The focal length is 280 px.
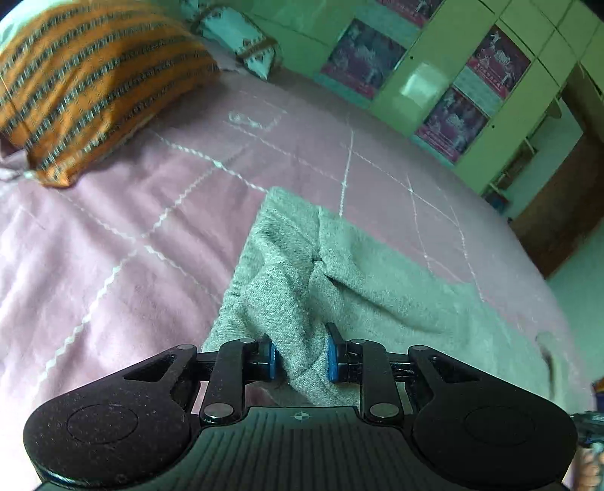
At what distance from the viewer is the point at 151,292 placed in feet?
0.465

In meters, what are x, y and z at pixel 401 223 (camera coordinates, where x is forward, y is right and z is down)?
(0.378, 0.134, -0.053)

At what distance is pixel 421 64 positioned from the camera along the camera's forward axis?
4.923 feet

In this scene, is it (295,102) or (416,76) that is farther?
(416,76)

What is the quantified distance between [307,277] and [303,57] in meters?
1.991

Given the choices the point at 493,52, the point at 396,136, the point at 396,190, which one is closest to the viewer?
the point at 396,190

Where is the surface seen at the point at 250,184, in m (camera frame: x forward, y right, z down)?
(0.265, -0.052, -0.075)

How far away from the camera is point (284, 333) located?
0.135m

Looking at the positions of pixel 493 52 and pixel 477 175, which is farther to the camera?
pixel 477 175

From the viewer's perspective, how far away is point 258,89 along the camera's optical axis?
521 mm

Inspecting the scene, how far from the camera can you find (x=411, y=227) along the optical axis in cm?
38.6

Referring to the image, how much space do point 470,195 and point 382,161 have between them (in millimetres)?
739

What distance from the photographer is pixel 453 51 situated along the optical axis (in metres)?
1.375

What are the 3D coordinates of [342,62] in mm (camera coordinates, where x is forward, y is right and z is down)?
(1586, 254, -1356)

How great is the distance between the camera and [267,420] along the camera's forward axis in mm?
61

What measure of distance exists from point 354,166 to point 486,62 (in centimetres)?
201.1

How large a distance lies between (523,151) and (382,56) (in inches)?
63.18

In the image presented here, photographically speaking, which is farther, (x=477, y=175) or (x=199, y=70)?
(x=477, y=175)

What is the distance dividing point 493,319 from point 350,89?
187.2 cm

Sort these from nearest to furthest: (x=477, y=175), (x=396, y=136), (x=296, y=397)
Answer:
(x=296, y=397)
(x=396, y=136)
(x=477, y=175)

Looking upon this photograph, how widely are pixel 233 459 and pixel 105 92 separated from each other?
0.978 ft

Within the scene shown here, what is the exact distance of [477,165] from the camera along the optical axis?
1.897m

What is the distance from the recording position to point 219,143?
0.959ft
